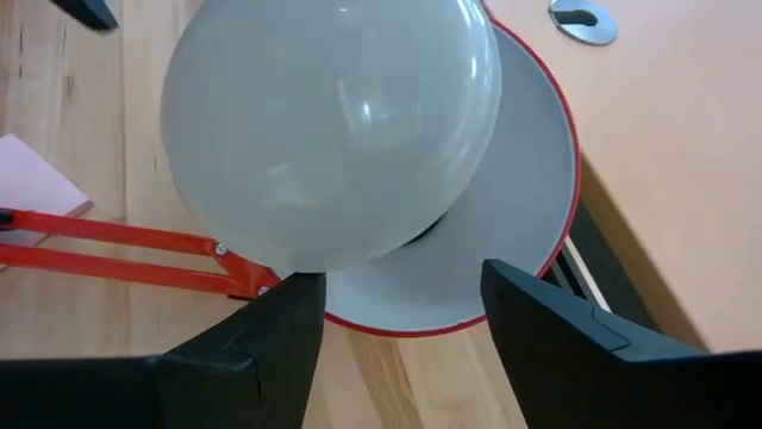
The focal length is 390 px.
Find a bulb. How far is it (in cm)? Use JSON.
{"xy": [331, 99], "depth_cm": 8.7}
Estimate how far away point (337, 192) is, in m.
0.089
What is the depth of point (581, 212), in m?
0.300
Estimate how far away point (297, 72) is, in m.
0.088
